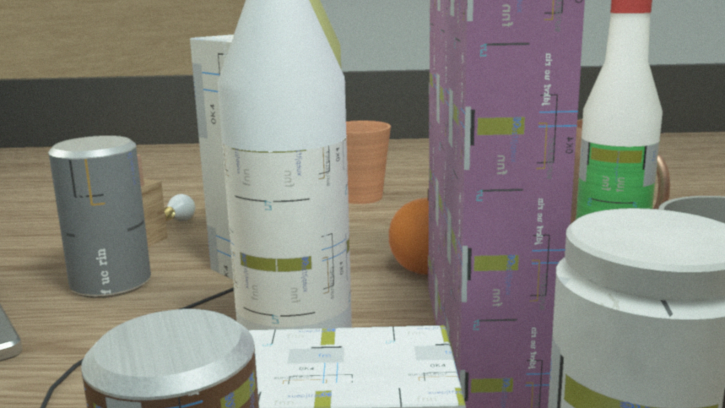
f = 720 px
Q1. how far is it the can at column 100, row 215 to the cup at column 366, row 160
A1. About 32.0 centimetres.

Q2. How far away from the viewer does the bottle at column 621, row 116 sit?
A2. About 55.5 centimetres.

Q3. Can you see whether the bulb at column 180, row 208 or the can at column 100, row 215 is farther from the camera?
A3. The bulb.

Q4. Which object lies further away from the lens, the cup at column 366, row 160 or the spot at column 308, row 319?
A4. The cup at column 366, row 160.

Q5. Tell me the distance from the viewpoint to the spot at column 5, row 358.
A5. About 49.2 centimetres.

